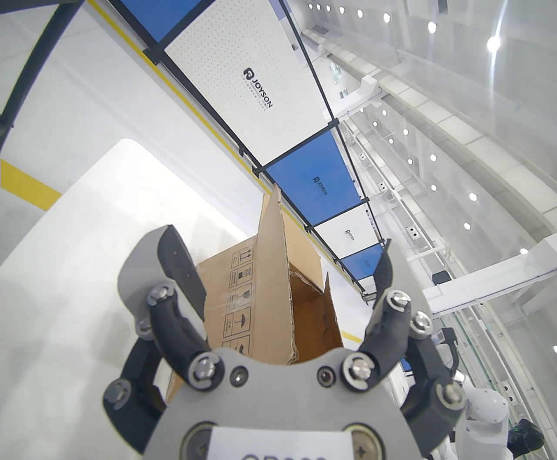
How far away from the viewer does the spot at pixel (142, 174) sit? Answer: 40.5 centimetres.
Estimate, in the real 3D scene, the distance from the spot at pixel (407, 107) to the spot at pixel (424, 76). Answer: 115.0 centimetres.
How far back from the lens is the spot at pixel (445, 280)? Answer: 603.7 centimetres.
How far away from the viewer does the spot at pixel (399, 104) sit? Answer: 711.2 centimetres.
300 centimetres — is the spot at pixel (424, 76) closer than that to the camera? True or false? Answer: False.
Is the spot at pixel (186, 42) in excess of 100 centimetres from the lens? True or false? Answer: True.
